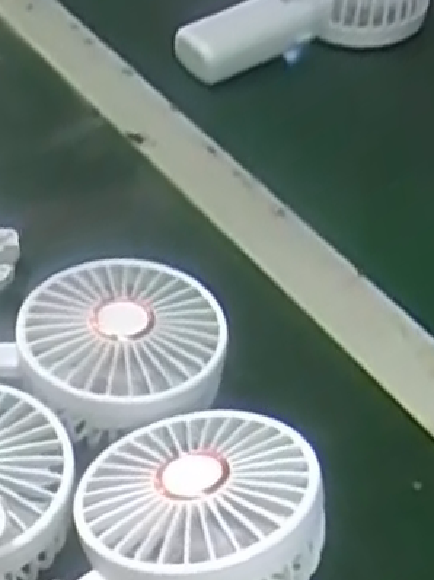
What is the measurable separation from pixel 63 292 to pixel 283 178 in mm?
305

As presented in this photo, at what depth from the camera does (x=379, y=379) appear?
1.553 feet

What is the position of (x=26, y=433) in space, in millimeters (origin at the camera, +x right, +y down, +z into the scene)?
(-72, 54, 372)

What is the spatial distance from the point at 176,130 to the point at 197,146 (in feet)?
0.053

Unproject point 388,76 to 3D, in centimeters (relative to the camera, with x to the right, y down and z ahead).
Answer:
(11.2, -14.0, 71.3)

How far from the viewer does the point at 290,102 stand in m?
0.700

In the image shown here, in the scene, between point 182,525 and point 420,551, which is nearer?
point 182,525

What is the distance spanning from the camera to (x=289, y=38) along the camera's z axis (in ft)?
2.275

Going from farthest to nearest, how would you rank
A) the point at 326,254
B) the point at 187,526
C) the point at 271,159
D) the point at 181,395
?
the point at 271,159, the point at 326,254, the point at 181,395, the point at 187,526

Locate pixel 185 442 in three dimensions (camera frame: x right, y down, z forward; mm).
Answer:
(-12, 58, 380)

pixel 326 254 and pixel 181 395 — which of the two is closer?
pixel 181 395

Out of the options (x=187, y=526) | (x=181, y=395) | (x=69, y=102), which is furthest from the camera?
(x=69, y=102)

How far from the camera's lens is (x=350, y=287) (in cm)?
52.0

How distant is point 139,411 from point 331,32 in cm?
39.0

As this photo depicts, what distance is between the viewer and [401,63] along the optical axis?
2.345ft

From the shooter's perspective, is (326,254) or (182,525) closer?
(182,525)

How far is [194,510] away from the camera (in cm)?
33.7

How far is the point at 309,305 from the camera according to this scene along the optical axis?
512mm

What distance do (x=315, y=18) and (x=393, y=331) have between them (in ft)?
0.923

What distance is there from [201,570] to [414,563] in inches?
4.52

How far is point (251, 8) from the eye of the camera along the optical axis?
27.35 inches

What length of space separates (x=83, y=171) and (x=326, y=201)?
0.197m

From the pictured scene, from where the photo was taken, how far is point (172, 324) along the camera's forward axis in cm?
42.3
